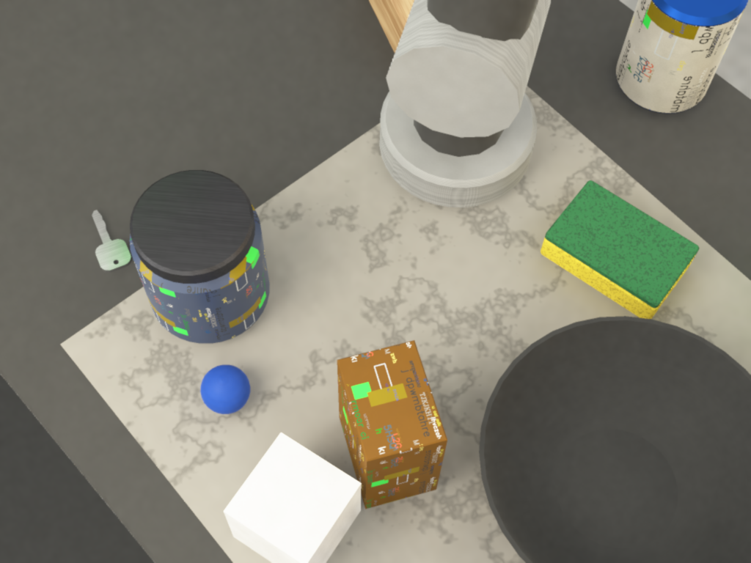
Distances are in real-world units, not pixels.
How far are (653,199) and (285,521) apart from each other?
379 mm

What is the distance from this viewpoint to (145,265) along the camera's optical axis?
2.209ft

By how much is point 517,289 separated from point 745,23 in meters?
0.51

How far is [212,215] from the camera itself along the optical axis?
67.9cm

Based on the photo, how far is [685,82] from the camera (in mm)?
810

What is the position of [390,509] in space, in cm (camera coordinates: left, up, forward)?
(-1.0, -14.9, 69.5)

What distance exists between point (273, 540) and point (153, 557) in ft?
0.33

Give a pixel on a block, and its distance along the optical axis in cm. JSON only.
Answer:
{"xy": [294, 506], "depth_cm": 63.5}

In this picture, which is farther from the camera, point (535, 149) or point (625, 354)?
point (535, 149)

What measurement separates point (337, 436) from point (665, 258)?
0.26 meters

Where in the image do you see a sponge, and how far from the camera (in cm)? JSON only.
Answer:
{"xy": [618, 250], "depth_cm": 75.6}

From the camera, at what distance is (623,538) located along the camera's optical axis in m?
0.69

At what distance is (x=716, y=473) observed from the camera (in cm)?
69.4

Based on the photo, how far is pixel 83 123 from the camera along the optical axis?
0.83 metres

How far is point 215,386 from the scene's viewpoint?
0.70 metres

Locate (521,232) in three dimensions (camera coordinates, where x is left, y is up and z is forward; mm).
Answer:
(-109, 36, 795)

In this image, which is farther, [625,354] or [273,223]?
[273,223]

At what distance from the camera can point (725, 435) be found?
0.69 m

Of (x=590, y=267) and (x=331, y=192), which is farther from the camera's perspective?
(x=331, y=192)
